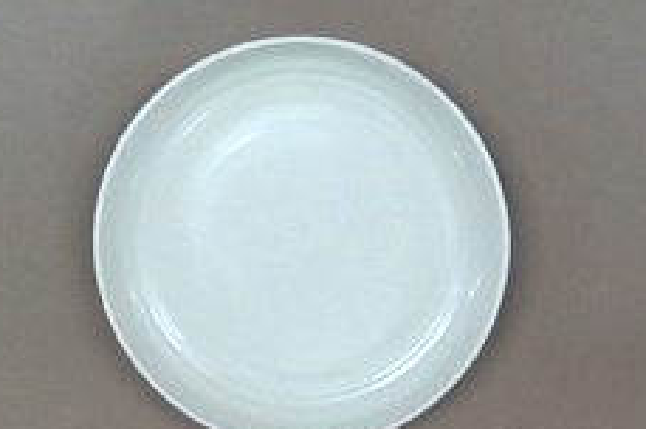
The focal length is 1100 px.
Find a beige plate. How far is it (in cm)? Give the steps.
Position in the image: (297, 241)
Edge pixels: (91, 244), (512, 244)
Span in the image = 512 - 91 = 421 px
Actual span ~ 20.1 cm
Distance from the camera = focal length * actual span / span in the image = 1100 * 20.1 / 421 = 52.5 cm
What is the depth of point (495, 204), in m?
0.52
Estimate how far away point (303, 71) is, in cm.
51.6
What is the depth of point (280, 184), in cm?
53.5
